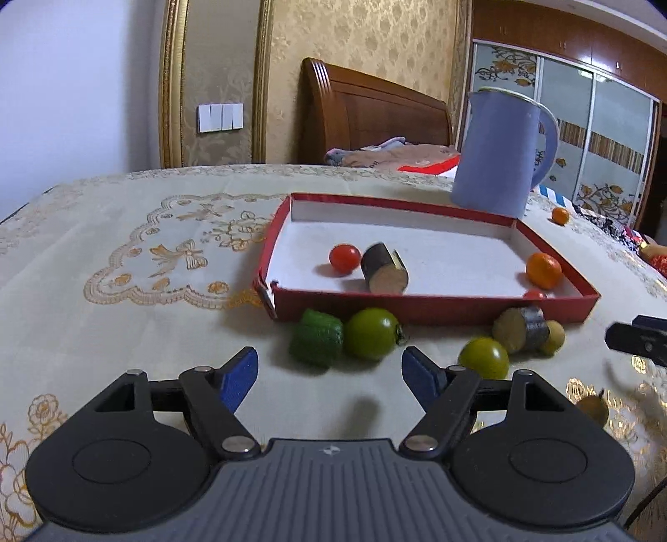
Operator: I'd like the distance from the camera to pixel (309, 171). Roughly is fine. Use a full sentence.
Robot: Pixel (309, 171) is at a depth of 61 centimeters.
Operator: Give me the depth of pixel (365, 134). Roughly is fine. Use a full sentence.
Robot: The camera's distance to pixel (365, 134) comes out to 142 centimeters.
Operator: What distance is there between pixel (96, 174) and pixel (365, 134)? Roughly is fine. Use a full sentence.
Robot: The real-world distance between pixel (96, 174) and pixel (365, 134) is approximately 120 centimeters.
Operator: Report the point-to-point distance between pixel (221, 239) and pixel (116, 329). Roughly is fine. Use a full sentence.
Robot: The actual distance between pixel (221, 239) and pixel (116, 329) is close to 16 centimeters.
Operator: Tell me the distance from the viewpoint to pixel (96, 174). Roughly is fine. Use a full sentence.
Robot: In camera coordinates, pixel (96, 174) has a depth of 69 centimeters.
